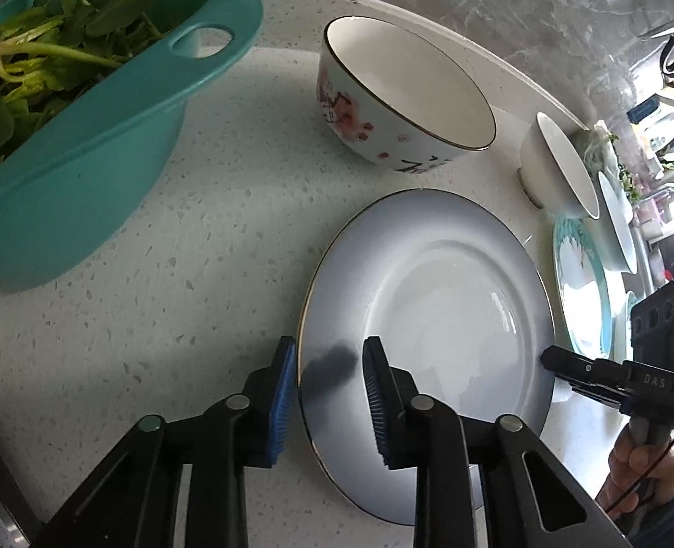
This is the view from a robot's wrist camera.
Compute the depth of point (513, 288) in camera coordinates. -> Approx. 188 millimetres.
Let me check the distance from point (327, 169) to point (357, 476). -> Approx. 165 millimetres.
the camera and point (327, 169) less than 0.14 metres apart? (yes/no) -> No.
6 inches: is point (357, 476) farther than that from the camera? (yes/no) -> No.
